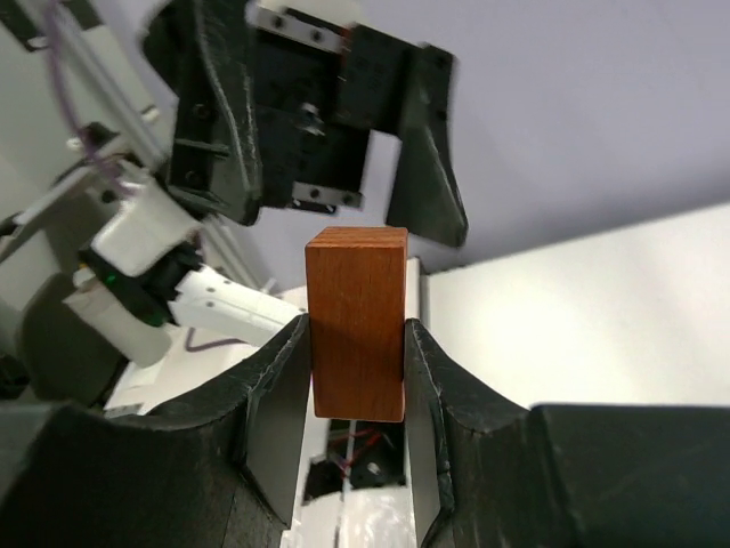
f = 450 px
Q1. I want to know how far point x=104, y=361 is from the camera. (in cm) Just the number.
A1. 159.2

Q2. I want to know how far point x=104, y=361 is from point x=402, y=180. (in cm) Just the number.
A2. 171.3

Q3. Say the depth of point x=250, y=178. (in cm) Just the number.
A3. 15.9

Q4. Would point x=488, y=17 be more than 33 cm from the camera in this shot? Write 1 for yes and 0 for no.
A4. 1

